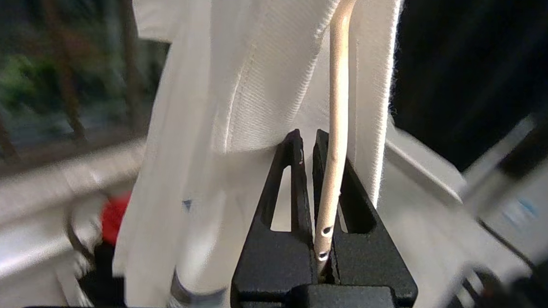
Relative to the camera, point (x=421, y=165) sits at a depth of 147.5 cm.
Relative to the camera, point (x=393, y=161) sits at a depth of 155.0 cm.
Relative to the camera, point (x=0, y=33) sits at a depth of 57.0 cm.
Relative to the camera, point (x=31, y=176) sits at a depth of 73.6 cm.
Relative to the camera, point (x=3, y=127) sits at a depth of 65.5 cm.
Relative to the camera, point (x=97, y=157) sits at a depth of 80.4 cm.
